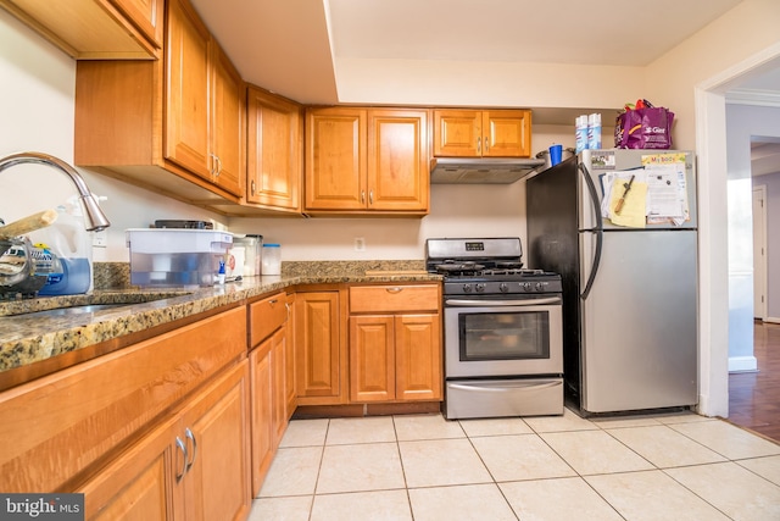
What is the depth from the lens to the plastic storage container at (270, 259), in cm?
241.6
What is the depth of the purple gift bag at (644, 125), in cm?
216.8
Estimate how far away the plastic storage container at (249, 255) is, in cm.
224.2
